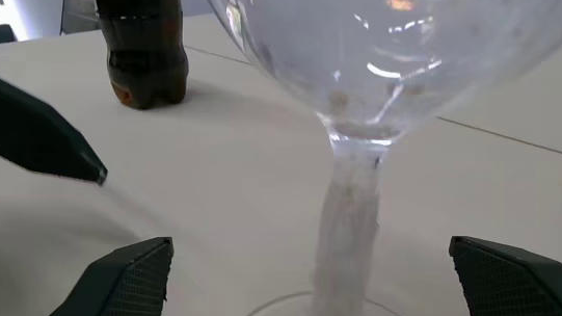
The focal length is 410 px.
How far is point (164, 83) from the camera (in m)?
0.322
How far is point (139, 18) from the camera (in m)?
0.293
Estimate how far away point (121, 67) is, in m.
0.313
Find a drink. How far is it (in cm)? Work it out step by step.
Location: (146, 43)
Endpoints: (107, 48), (181, 38)
Size in pixels = sqrt((181 - 107)**2 + (48 - 38)**2) = 75 px
Physical size ~ 5.6 cm
Distance = focal length * physical size / size in pixels = 410 * 5.6 / 75 = 30.6 cm
